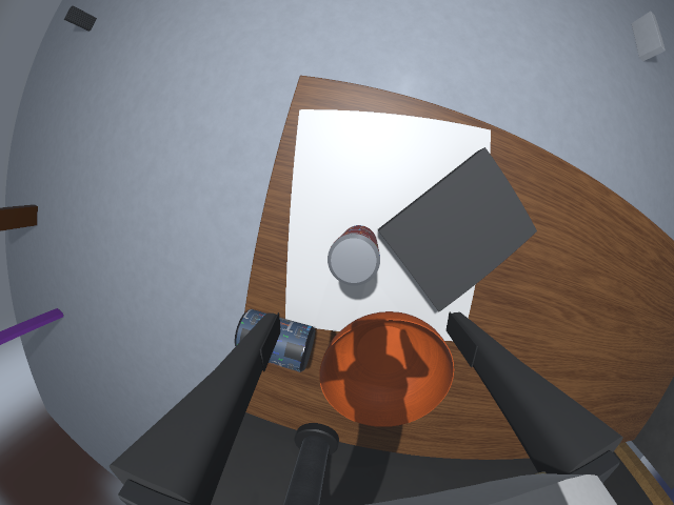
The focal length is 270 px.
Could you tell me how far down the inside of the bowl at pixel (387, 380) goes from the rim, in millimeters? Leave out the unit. 82
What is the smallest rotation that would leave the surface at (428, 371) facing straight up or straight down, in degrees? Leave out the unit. 51
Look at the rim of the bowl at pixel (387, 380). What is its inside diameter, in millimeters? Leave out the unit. 183
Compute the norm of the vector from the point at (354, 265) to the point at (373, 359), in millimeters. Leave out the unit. 227
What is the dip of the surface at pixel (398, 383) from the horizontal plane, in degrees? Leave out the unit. 41
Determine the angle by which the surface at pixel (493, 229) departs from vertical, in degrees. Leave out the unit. 90
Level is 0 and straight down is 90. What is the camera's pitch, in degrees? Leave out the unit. 78
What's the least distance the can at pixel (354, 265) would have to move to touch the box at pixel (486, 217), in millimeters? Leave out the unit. 7
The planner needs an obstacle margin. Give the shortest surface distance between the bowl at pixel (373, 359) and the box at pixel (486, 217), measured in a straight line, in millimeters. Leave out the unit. 26
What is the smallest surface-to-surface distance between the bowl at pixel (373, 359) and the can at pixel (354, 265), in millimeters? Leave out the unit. 60
